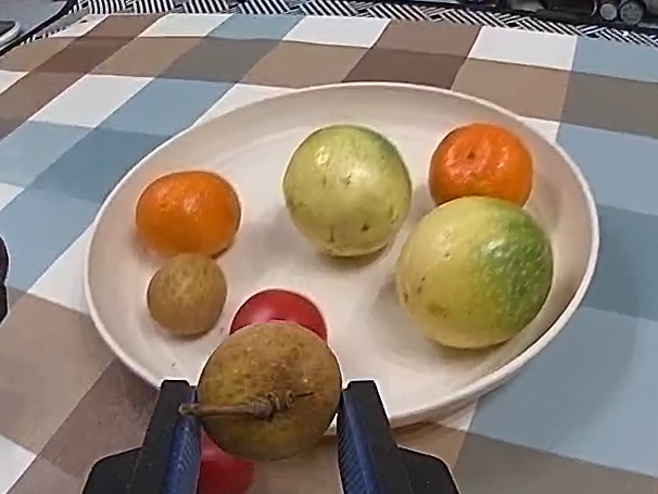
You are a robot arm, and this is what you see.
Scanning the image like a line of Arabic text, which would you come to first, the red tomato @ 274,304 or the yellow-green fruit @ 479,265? The yellow-green fruit.
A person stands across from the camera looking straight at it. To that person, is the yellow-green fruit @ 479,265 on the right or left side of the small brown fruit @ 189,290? Left.
